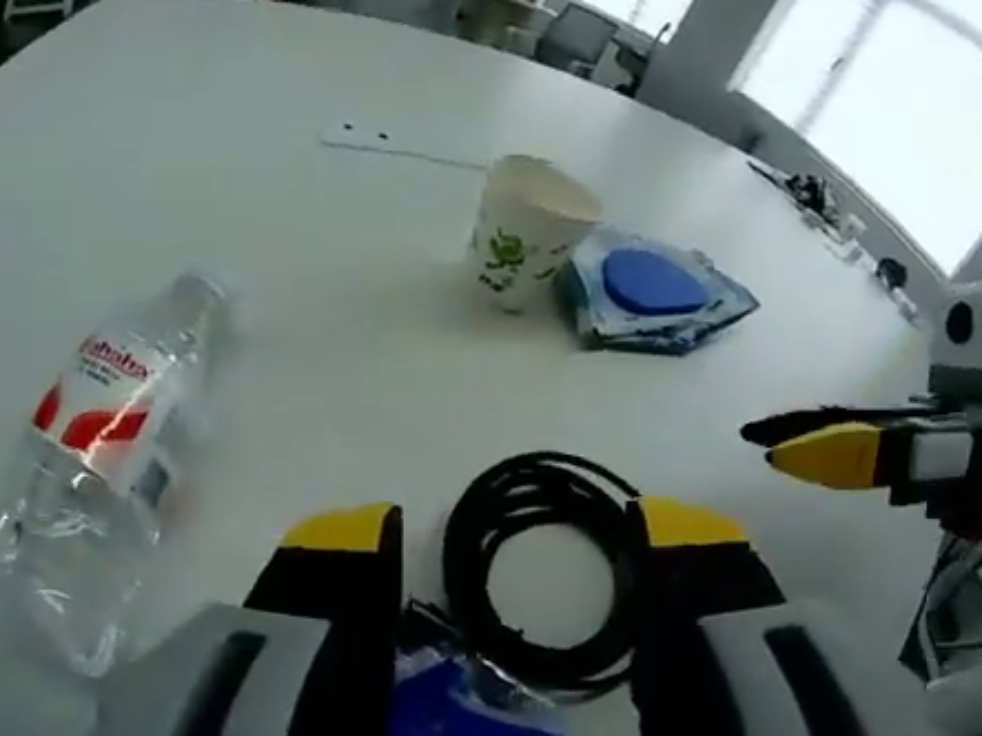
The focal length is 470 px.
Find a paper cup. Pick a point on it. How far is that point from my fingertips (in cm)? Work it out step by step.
Where the fingertips would meet: pixel (506, 480), depth ≈ 12.4 cm
Paper cup: pixel (528, 231), depth ≈ 25.6 cm
Forward = object depth − fingertip depth = 25.6 − 12.4 = 13.2 cm
Right of the fingertips ≈ 1.0 cm
Down from the fingertips ≈ -8.8 cm
Distance = √(forward² + right² + down²) = √(13.2² + 1.0² + (-8.8)²) = 15.9 cm
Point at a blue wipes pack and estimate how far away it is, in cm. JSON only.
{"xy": [652, 291], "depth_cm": 36.3}
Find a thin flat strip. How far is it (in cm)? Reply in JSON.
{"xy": [391, 140], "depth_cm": 40.8}
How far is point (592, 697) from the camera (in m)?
0.138
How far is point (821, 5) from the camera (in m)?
1.856
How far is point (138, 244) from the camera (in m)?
0.205
